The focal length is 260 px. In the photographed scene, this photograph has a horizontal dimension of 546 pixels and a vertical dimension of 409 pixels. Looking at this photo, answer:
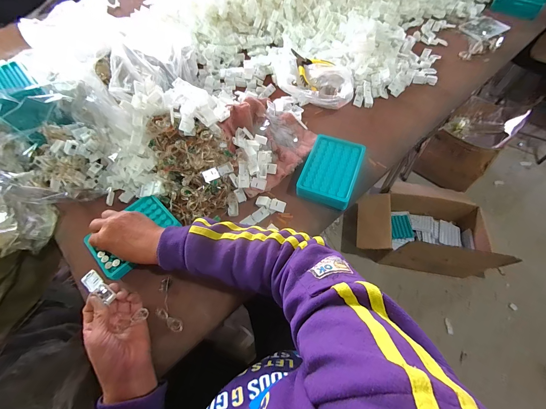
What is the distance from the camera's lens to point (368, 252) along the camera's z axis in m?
1.143

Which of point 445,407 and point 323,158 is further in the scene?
point 323,158

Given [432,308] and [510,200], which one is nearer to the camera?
[432,308]

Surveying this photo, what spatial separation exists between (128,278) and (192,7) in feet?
2.537

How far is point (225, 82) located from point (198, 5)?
0.991 feet

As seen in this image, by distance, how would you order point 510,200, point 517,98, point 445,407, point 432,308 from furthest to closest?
point 517,98 > point 510,200 > point 432,308 > point 445,407

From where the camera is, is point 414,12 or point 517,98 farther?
point 517,98

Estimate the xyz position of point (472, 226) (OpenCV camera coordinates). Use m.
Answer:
(0.866, 0.094, 1.106)

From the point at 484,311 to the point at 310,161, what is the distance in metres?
1.097

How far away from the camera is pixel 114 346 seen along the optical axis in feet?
1.034

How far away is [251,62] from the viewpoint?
26.54 inches

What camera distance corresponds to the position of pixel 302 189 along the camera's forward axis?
1.531 feet

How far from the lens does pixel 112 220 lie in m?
0.366

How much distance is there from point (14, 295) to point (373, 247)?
1.054 metres

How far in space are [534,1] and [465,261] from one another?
34.38 inches

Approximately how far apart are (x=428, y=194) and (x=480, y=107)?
0.552 m

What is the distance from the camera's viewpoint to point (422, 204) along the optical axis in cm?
117.2

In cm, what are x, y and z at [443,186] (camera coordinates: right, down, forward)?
(83.0, -8.9, 124.0)

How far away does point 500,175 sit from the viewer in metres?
1.376

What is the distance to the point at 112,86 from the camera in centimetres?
46.7

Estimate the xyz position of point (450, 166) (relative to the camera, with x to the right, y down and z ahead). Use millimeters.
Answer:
(824, -179, 1185)

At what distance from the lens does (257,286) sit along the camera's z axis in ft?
1.067

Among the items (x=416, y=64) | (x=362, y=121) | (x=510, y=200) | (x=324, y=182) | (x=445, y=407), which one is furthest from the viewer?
(x=510, y=200)
